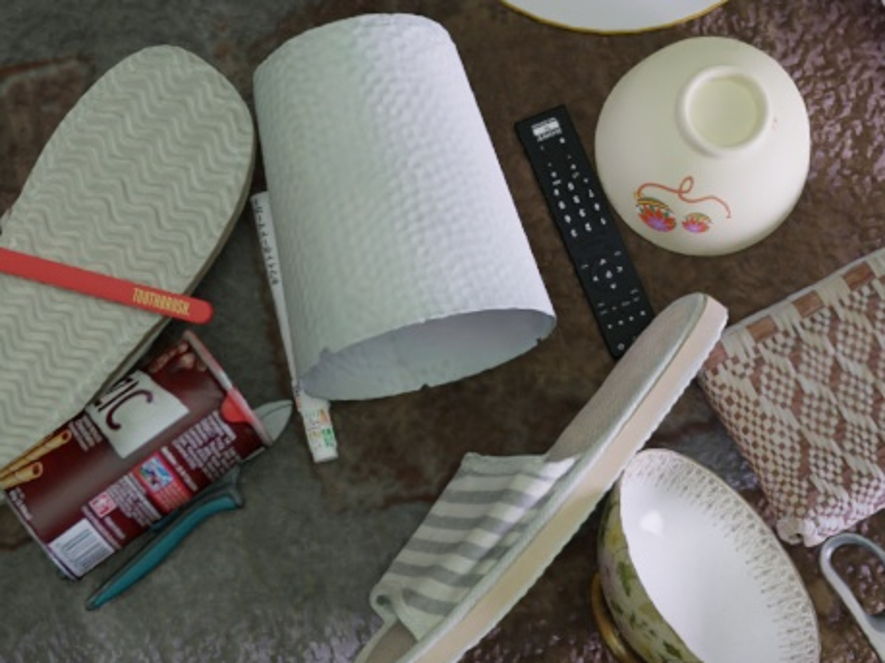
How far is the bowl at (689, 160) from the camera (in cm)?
93.3
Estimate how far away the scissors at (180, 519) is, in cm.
92.5
